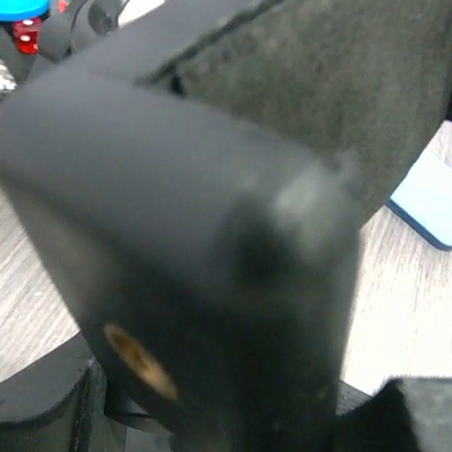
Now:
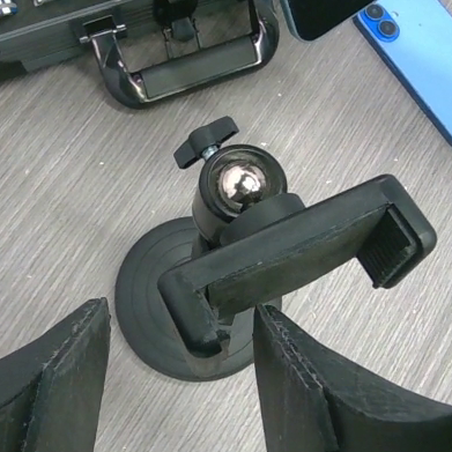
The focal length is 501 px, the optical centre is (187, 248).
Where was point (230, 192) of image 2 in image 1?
moved
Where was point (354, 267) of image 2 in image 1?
hidden
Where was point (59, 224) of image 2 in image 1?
out of view
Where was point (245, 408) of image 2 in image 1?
out of view
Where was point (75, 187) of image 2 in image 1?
[3, 326]
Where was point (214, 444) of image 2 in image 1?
out of view
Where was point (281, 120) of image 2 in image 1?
hidden
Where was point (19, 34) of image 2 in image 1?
out of view
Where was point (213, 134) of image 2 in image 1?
moved
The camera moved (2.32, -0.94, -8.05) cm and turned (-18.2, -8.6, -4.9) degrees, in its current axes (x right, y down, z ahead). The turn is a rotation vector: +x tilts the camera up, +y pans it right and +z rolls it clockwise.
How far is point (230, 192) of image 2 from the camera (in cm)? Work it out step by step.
Match in image 1: it moved, so can't triangulate
Depth by eye: about 14.8 cm
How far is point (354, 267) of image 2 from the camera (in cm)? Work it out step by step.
Match in image 1: hidden, so can't triangulate
Depth by eye: about 36.0 cm
